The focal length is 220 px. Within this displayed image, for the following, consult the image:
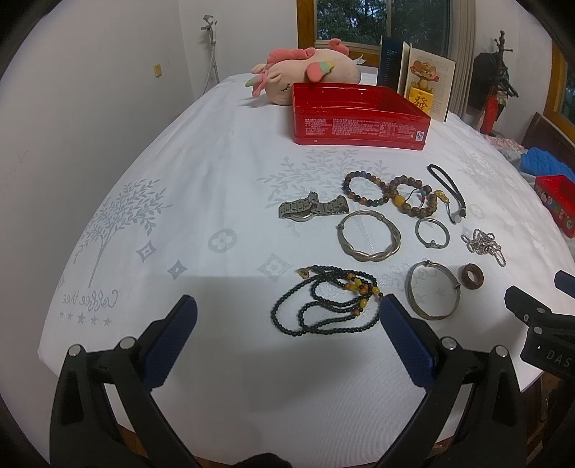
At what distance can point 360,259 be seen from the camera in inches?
7.95

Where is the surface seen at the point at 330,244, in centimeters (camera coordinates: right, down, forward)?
(4.2, 0.8, 21.5)

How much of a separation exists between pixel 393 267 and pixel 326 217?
9.1cm

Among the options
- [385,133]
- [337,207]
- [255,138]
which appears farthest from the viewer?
[255,138]

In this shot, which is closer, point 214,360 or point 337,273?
point 214,360

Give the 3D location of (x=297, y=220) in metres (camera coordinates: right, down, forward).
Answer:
(0.009, -0.018, 0.239)

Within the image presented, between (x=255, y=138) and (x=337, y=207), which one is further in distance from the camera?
(x=255, y=138)

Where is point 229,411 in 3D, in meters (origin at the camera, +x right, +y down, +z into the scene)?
(-0.044, 0.130, 0.123)

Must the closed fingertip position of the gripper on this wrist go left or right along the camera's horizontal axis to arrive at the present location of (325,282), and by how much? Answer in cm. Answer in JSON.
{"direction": "right", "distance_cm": 3.3}

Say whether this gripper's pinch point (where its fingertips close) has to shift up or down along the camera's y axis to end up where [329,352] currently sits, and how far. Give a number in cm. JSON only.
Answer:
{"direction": "down", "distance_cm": 5.3}

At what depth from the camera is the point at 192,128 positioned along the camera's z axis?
46.7cm

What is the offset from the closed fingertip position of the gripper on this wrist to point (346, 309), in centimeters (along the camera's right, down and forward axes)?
(4.8, 2.4, 4.0)

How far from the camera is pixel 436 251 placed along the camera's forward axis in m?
0.199

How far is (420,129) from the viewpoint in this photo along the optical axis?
30.6 centimetres

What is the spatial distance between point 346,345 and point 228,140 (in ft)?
1.282

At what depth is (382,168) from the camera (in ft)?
0.971

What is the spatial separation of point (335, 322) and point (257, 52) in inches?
79.19

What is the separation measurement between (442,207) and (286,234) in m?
0.211

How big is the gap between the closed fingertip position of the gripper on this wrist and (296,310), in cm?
5.2

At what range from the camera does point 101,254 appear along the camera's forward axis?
22.9cm

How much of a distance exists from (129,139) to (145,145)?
156mm

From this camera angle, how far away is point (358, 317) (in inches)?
6.55

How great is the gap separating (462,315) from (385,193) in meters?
0.171

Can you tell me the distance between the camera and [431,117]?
1.582 ft

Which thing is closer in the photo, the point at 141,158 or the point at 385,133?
the point at 385,133

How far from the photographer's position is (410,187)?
0.878ft

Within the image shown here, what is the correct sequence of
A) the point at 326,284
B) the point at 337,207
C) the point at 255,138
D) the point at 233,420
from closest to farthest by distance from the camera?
the point at 233,420
the point at 326,284
the point at 337,207
the point at 255,138
